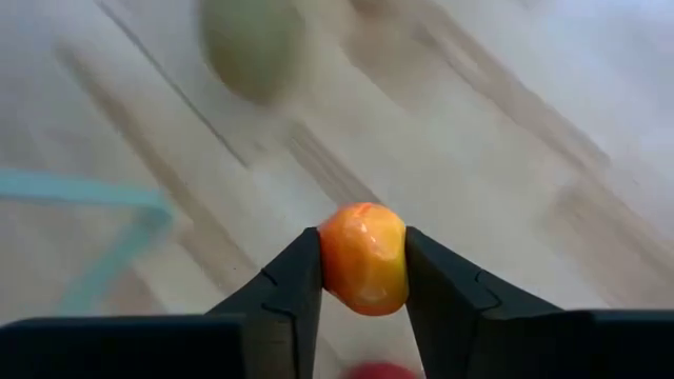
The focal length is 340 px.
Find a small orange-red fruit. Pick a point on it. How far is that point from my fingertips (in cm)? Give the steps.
Where the fingertips would meet: at (368, 246), depth ≈ 10.9 cm
Small orange-red fruit: at (363, 258), depth ≈ 9.0 cm
Forward = object depth − fingertip depth = 9.0 − 10.9 = -1.9 cm
Right of the fingertips ≈ -0.3 cm
Down from the fingertips ≈ 0.0 cm
Straight-line distance = √(forward² + right² + down²) = √((-1.9)² + (-0.3)² + 0.0²) = 1.9 cm
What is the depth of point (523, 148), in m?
0.182
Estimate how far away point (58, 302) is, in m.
0.204
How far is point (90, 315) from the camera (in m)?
0.200
